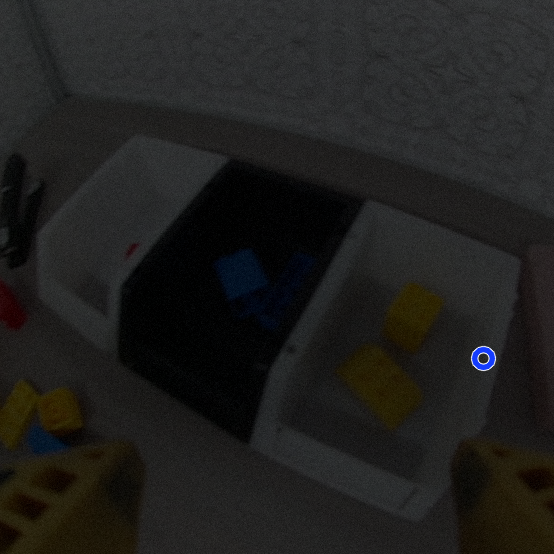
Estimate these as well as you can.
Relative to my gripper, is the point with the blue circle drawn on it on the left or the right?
Right
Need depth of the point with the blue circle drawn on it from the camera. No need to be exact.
Approx. 211 mm
